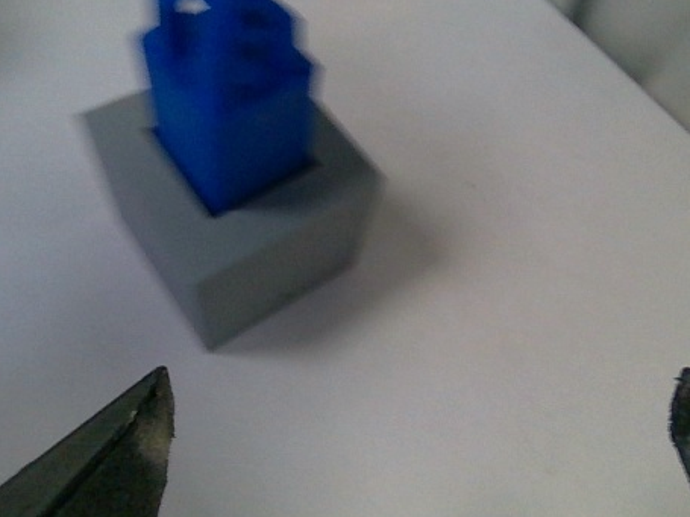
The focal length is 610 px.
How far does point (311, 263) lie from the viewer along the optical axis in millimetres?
278

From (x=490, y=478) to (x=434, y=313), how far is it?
8.7cm

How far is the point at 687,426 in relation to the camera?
0.322ft

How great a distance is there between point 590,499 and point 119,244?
0.27m

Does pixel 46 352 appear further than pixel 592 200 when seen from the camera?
No

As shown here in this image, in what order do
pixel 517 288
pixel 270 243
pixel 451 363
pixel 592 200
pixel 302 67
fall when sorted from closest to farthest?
pixel 302 67 < pixel 270 243 < pixel 451 363 < pixel 517 288 < pixel 592 200

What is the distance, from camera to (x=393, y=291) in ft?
1.06

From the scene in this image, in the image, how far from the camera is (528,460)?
0.29 m

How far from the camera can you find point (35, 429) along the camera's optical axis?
0.26 metres

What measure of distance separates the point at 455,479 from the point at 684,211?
24.7cm

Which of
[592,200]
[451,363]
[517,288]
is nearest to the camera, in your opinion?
[451,363]

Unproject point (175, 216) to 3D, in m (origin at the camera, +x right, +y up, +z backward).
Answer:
(-0.064, 0.016, -0.231)

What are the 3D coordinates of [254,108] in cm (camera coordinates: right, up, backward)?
(-2.9, 4.9, -19.6)

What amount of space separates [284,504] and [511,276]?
0.568 feet

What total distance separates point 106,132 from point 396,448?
18.8cm

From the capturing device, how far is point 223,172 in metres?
0.21

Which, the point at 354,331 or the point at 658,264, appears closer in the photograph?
the point at 354,331

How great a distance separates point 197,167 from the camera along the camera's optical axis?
22.4 cm

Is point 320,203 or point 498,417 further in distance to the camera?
point 498,417

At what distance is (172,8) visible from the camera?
186 millimetres

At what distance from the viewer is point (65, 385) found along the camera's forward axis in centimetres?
27.5

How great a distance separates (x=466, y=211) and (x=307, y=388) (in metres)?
0.14

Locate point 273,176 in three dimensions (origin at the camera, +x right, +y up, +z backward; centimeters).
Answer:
(-2.8, 3.2, -23.8)
